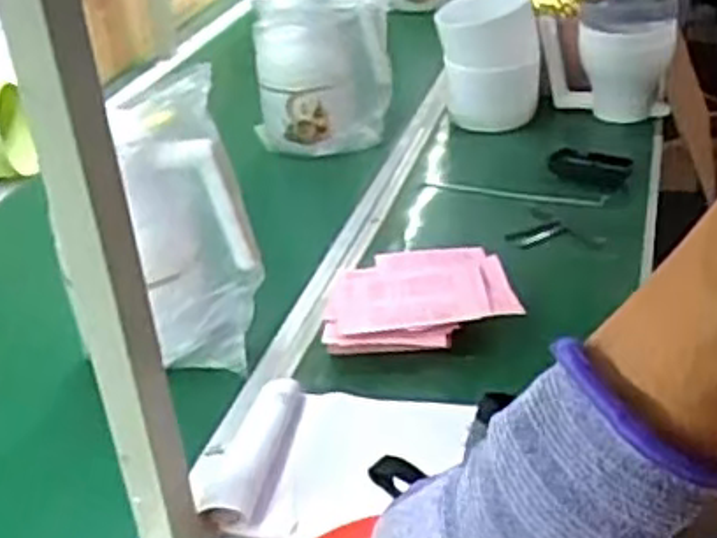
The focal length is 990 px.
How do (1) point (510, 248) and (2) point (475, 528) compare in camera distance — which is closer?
(2) point (475, 528)

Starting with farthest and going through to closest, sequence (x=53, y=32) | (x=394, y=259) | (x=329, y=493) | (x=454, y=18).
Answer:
(x=454, y=18), (x=394, y=259), (x=329, y=493), (x=53, y=32)

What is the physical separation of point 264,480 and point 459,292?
301 millimetres

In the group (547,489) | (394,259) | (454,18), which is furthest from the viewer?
(454,18)

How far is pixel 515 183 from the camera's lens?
52.14 inches

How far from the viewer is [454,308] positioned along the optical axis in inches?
39.09

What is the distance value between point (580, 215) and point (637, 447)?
101.0 cm

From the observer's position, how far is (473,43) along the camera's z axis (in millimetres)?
1441

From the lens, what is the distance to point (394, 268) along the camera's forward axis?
1091 millimetres

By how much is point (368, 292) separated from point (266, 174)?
0.532 m

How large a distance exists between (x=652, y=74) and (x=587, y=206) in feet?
1.138

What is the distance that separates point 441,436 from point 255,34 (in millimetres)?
832

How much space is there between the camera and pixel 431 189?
4.387ft

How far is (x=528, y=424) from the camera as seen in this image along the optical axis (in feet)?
0.910

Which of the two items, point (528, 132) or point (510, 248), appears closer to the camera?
point (510, 248)

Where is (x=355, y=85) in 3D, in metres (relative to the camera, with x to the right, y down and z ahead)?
(-0.003, -0.274, 1.491)

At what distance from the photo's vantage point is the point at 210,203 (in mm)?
1008

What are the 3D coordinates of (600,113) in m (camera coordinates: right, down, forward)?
(0.383, -0.246, 1.571)

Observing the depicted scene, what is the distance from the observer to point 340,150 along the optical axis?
4.914 ft

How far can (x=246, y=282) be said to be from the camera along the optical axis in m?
1.028

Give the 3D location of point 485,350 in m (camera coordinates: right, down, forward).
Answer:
(0.129, 0.083, 0.998)

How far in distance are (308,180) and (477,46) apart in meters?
0.318

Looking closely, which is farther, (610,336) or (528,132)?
(528,132)
